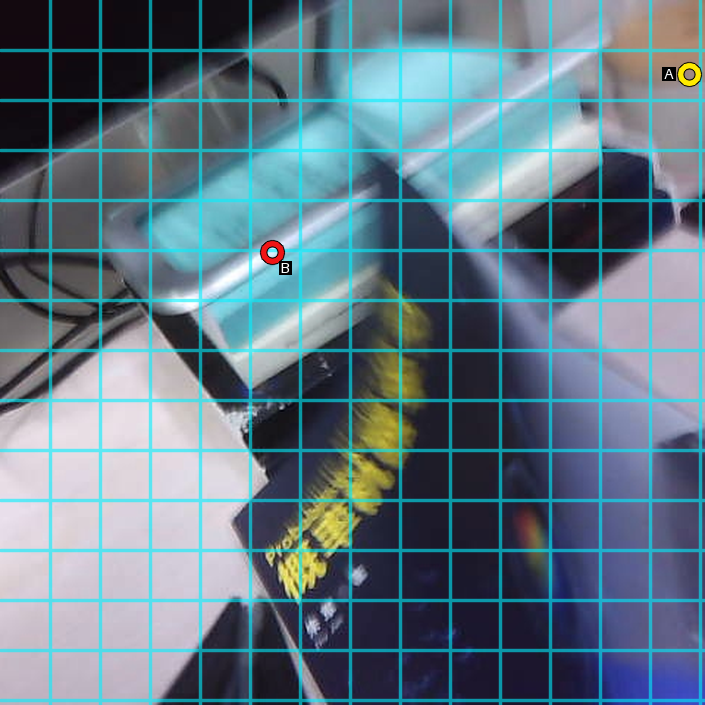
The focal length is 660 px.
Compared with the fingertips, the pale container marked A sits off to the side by 22 cm right.
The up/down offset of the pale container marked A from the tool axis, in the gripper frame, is 3 cm up.
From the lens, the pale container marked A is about 39 cm away.
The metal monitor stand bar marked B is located 26 cm from the end effector's fingertips.
